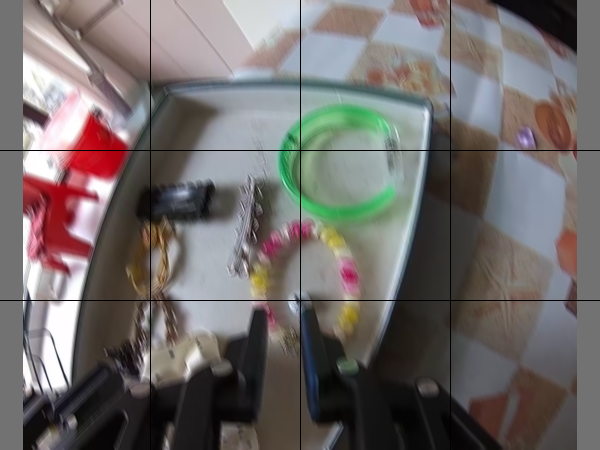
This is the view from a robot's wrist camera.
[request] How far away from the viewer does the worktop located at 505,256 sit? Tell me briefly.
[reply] I'd say 12 centimeters.
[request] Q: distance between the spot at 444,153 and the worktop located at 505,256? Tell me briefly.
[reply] About 7 centimeters, straight-line.
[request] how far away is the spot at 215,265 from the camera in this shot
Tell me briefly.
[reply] Close to 16 centimeters.
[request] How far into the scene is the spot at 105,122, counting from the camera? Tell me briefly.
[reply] Roughly 103 centimeters.
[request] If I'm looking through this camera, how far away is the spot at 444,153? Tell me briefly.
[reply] Depth: 15 centimeters.
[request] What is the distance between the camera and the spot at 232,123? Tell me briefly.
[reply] Around 19 centimeters.
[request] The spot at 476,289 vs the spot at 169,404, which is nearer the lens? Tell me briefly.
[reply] Closer: the spot at 169,404
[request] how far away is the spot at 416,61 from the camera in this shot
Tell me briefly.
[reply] Roughly 17 centimeters from the viewpoint.
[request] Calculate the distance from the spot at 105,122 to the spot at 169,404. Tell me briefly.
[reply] Somewhere around 150 centimeters.
